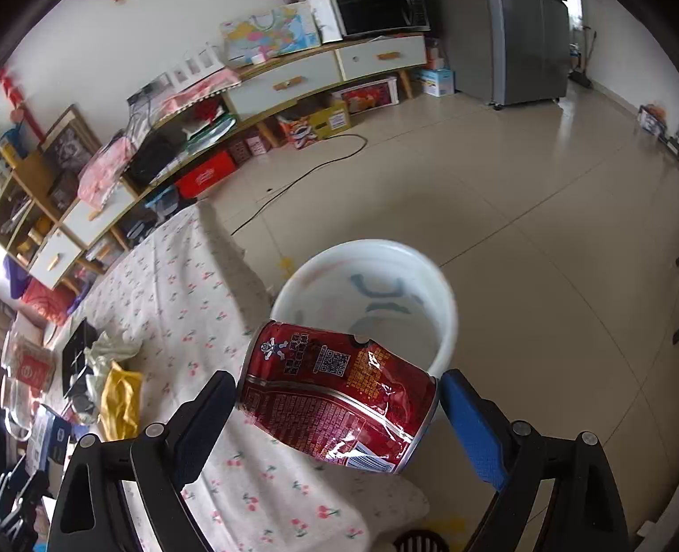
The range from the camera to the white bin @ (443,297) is 24.4 cm.
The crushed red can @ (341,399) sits 9.8 cm from the camera.
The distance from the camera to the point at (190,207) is 44.7 cm.
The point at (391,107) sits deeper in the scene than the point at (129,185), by 32.4 cm.
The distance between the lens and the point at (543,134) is 87.4 cm.
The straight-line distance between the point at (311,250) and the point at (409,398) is 66.5 cm.
